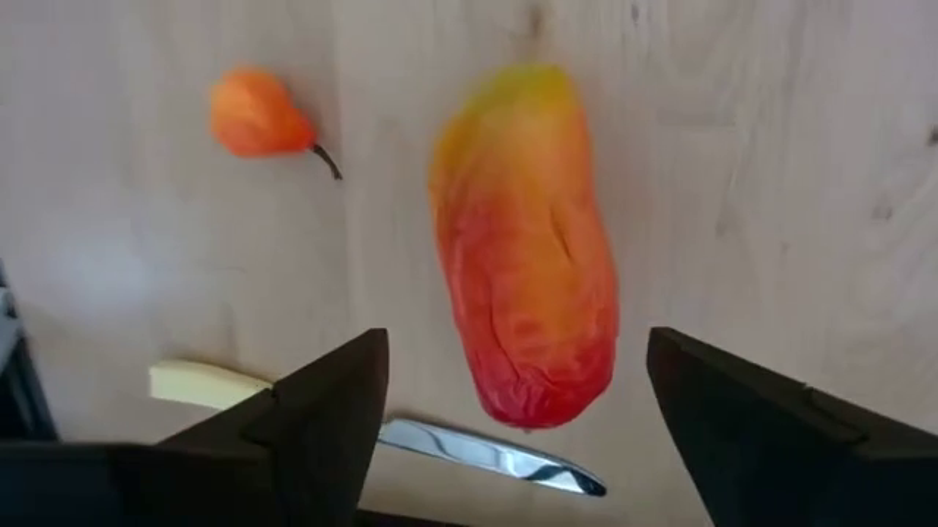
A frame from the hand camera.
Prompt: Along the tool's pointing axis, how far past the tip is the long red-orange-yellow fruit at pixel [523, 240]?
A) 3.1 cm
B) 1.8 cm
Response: A)

